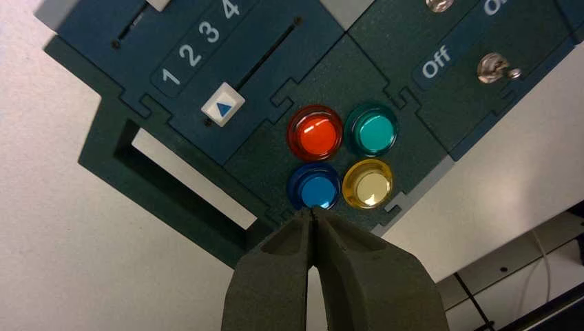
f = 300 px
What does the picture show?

A dark gripper is over a dark control panel with colored round buttons, sliders and metal toggle switches, on a light surface.

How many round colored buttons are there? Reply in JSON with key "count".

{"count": 4}

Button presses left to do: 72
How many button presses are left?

72 button presses

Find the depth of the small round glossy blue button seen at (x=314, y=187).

Around 6.8 in.

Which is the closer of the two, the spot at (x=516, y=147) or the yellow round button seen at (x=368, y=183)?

The yellow round button seen at (x=368, y=183).

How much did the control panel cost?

Can't tell from the photo.

